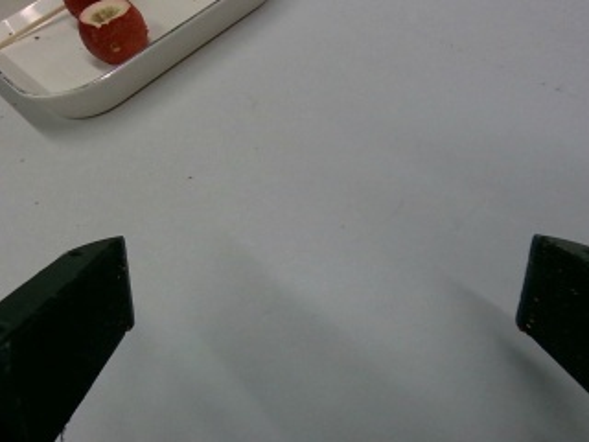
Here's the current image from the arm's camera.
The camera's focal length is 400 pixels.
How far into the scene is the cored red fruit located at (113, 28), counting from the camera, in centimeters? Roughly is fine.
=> 17
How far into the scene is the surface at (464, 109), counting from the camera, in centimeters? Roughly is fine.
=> 15
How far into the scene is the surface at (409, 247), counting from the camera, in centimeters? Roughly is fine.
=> 12
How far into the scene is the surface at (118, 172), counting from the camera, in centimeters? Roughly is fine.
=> 16
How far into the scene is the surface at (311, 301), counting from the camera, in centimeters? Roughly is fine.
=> 12
